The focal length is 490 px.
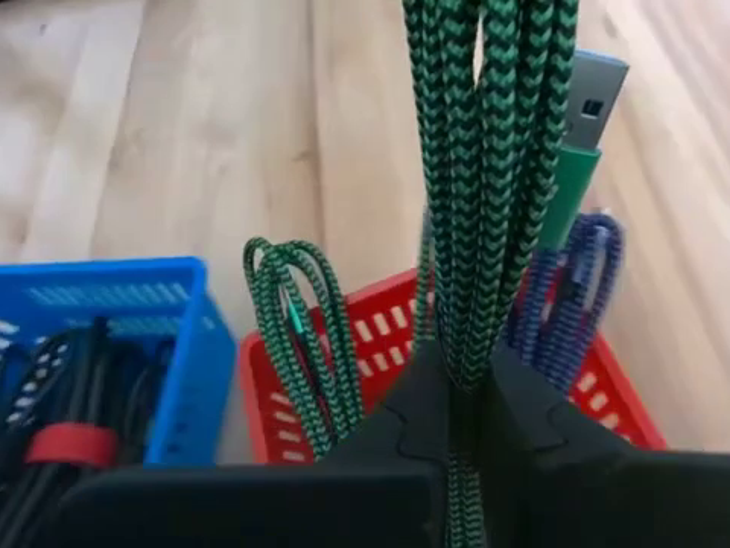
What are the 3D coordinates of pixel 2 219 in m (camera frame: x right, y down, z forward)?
(-0.224, -0.034, 0.324)

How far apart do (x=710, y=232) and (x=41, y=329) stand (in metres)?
0.31

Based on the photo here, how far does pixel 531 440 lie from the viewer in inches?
2.45

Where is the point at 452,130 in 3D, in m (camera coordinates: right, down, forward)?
(0.013, -0.021, 0.071)

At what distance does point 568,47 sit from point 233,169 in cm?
25.7

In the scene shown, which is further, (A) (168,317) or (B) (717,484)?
(A) (168,317)

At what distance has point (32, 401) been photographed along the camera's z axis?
199mm

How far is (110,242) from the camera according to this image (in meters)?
0.29

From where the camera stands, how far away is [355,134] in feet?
0.95

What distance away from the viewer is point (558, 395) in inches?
2.97

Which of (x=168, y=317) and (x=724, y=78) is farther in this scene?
(x=724, y=78)

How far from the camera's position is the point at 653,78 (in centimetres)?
25.8

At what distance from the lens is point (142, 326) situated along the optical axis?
0.23m

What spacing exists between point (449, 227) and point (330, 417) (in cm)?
8.8

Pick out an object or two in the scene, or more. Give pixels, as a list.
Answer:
- red basket (379,387)

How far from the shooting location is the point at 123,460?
0.643 ft

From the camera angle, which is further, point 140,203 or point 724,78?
point 140,203
